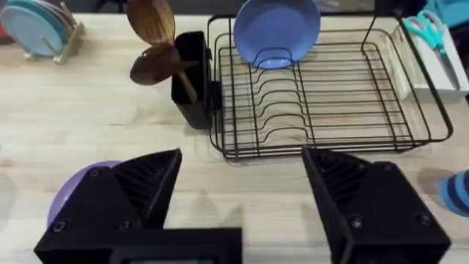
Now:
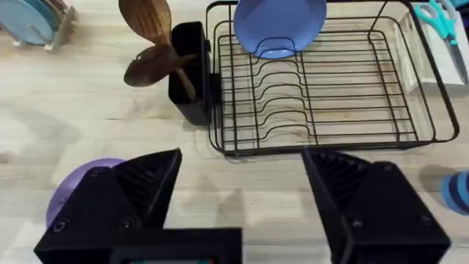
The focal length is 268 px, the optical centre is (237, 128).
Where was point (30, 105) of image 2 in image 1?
[36, 112]
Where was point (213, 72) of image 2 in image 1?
[214, 80]
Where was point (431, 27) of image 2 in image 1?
[421, 38]
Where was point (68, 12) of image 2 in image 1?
[77, 28]
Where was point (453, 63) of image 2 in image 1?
[443, 70]
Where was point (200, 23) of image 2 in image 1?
[202, 32]
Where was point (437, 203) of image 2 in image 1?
[436, 205]
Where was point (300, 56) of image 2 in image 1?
[297, 66]
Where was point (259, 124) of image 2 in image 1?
[259, 128]
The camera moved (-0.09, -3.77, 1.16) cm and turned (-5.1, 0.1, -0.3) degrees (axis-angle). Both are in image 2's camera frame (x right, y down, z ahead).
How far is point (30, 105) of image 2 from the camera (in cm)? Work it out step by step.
Same point in image 1: (36, 112)
Lens distortion: small
Corrected for the turn = (36, 112) rotated by (5.1, -0.1, 0.3) degrees = (33, 87)
Disparity in y = 87 - 105 = -18 px
Pixels from centre = 87 - 128 = -41 px
Depth = (focal length * move down - pixels from centre * move ahead) / disparity = (268 * (-3.77) - (-41) * 1.16) / (-18) = (-1010.36 - (-47.56)) / (-18) = -962.8 / (-18) = 53.5 cm
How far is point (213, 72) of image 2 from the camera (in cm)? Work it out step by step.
Same point in image 1: (214, 80)
Lens distortion: small
Corrected for the turn = (214, 80) rotated by (5.1, -0.1, 0.3) degrees = (213, 55)
Disparity in y = 55 - 72 = -17 px
Pixels from centre = 55 - 128 = -73 px
Depth = (focal length * move down - pixels from centre * move ahead) / disparity = (268 * (-3.77) - (-73) * 1.16) / (-17) = (-1010.36 - (-84.68)) / (-17) = -925.68 / (-17) = 54.5 cm
